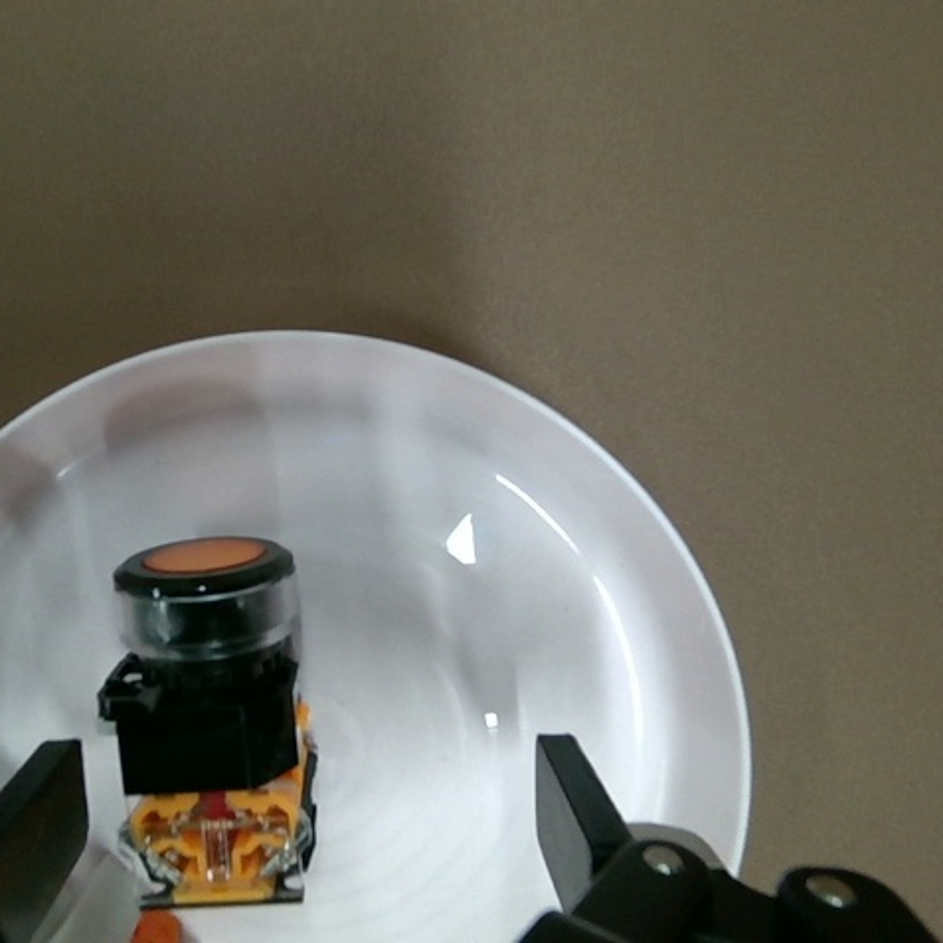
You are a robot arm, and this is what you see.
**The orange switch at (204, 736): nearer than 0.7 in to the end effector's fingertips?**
no

